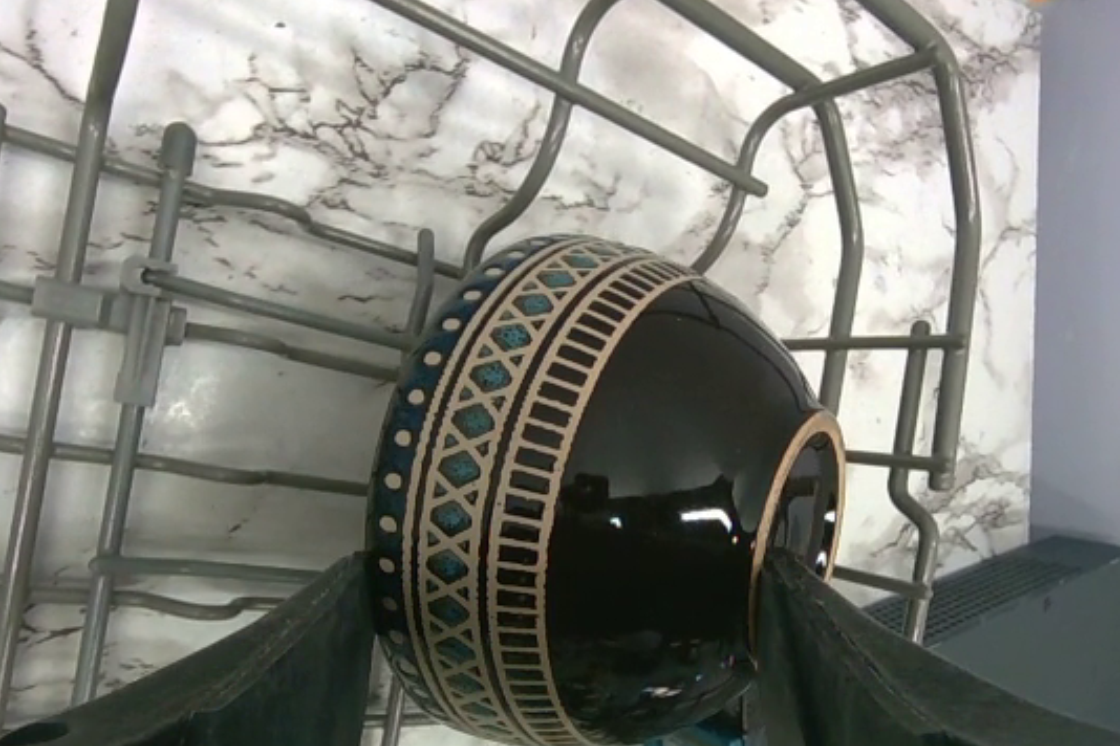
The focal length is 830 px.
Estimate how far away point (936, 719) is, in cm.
7.5
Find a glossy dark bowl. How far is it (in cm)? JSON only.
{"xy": [602, 436], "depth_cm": 12.7}
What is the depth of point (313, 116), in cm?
19.4
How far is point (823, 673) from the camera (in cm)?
9.9
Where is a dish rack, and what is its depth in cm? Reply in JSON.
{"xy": [141, 311], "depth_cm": 16.8}
